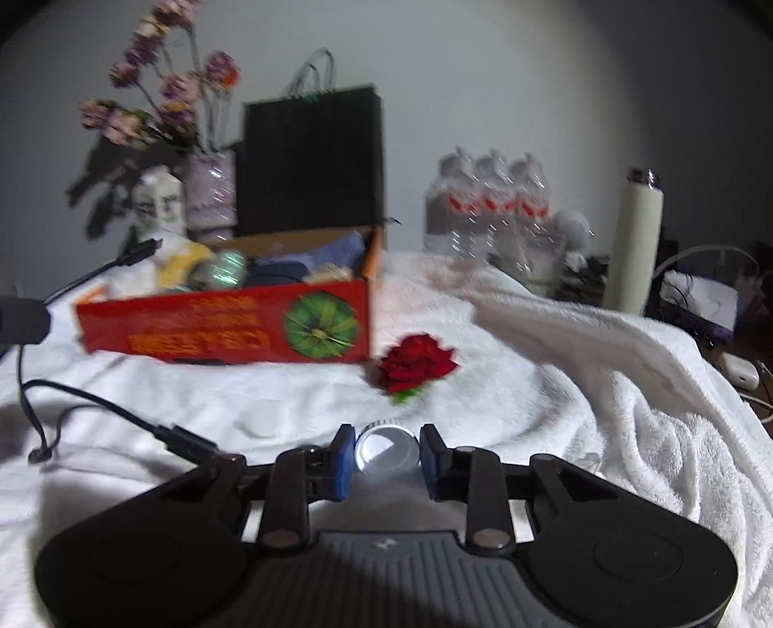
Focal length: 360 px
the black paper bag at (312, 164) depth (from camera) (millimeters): 522
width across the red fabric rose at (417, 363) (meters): 0.035
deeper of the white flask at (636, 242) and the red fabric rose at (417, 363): white flask
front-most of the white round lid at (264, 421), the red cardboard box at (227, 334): white round lid
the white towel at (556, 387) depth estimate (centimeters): 23.6
